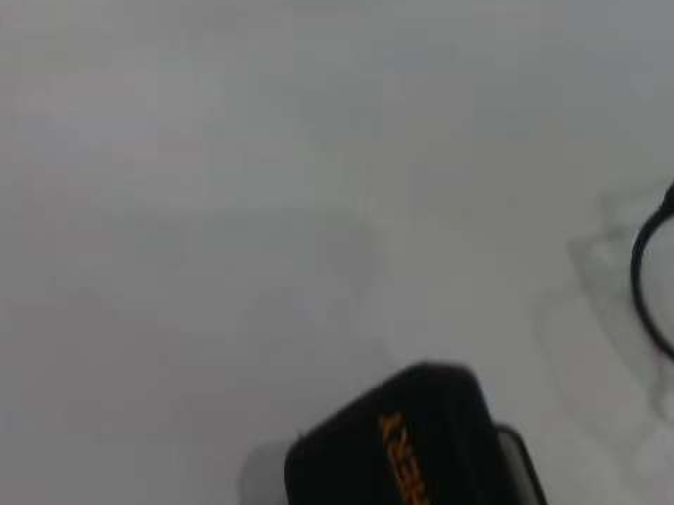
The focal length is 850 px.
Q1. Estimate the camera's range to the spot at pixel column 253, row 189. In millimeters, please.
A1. 335mm

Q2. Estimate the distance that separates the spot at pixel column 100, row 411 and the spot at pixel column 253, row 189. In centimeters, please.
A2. 10.3cm

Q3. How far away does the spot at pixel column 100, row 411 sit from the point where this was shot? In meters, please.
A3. 0.289m

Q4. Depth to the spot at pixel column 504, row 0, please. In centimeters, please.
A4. 40.9cm

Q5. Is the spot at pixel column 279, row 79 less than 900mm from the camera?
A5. Yes

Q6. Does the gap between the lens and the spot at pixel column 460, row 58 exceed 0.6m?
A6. No

